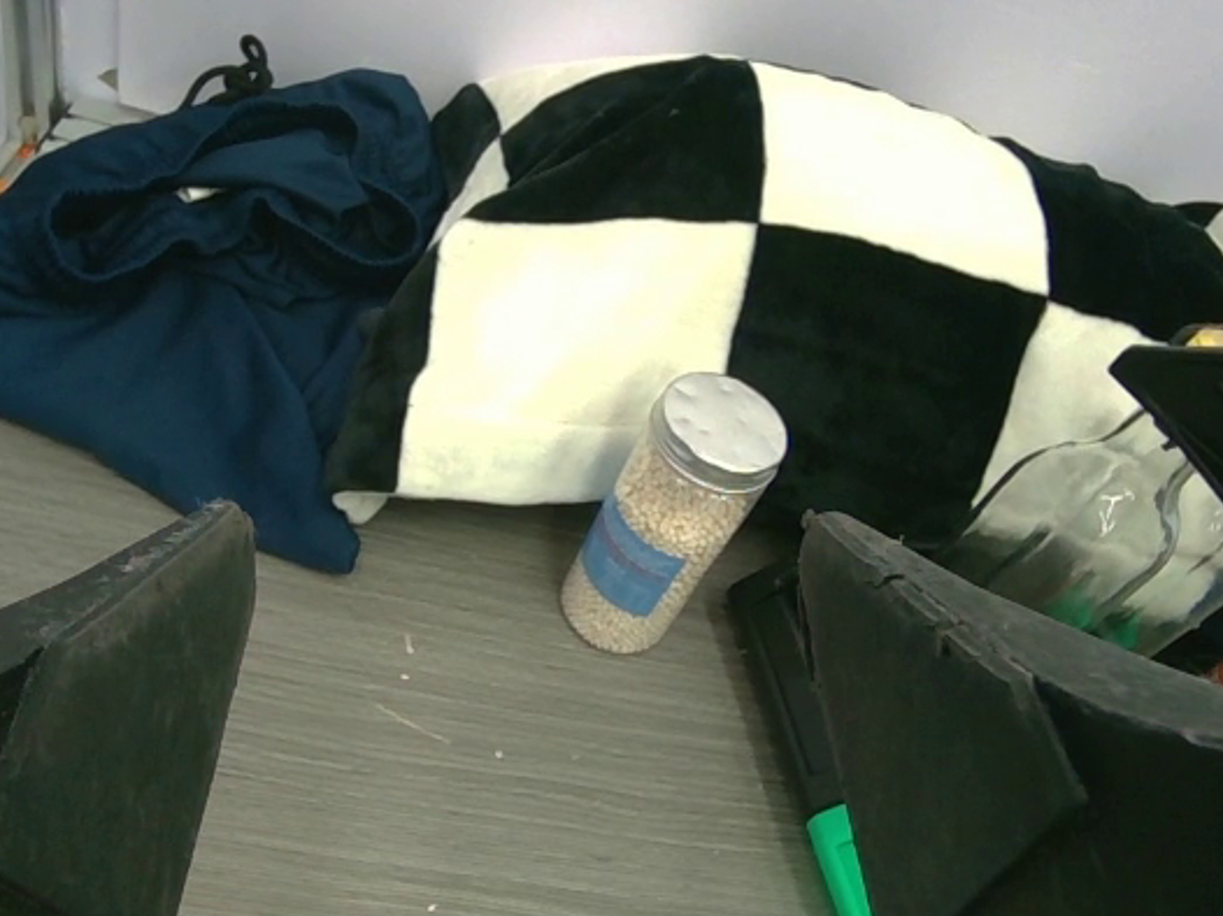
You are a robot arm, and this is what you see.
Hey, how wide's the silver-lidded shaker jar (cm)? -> 5.5
